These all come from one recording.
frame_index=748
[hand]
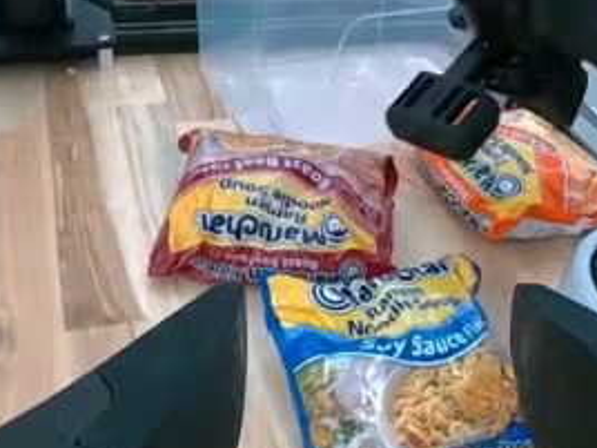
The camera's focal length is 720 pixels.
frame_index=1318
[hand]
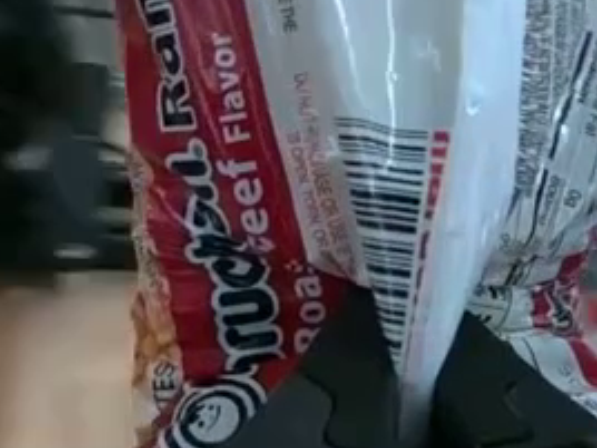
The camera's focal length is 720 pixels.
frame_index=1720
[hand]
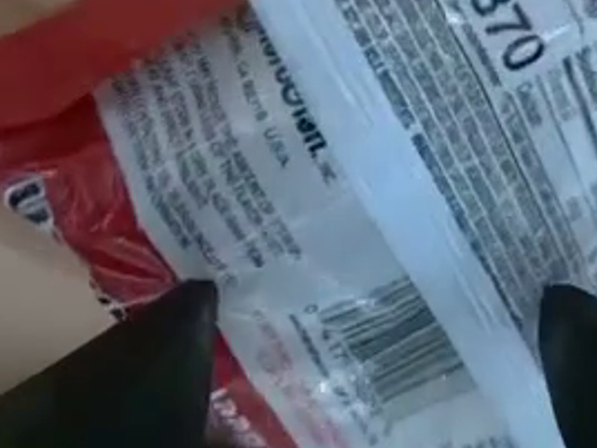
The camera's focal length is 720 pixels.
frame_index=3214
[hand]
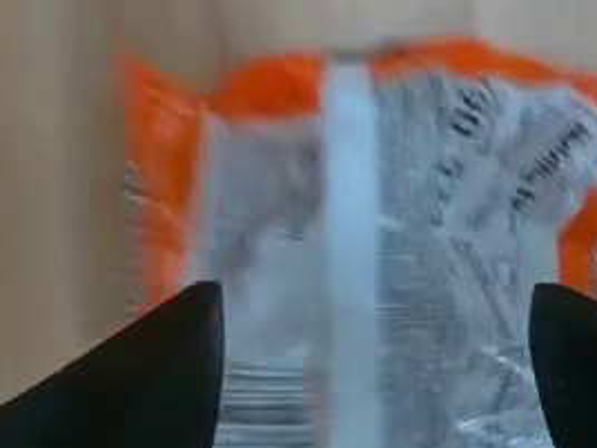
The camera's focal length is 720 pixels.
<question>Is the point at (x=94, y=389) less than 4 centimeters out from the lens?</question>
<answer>nope</answer>
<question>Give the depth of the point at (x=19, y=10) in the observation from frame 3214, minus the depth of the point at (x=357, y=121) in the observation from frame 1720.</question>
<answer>5.7 centimeters</answer>
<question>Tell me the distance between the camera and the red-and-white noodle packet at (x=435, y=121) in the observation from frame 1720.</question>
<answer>9.9 centimeters</answer>
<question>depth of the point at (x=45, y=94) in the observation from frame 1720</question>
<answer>9.6 centimeters</answer>
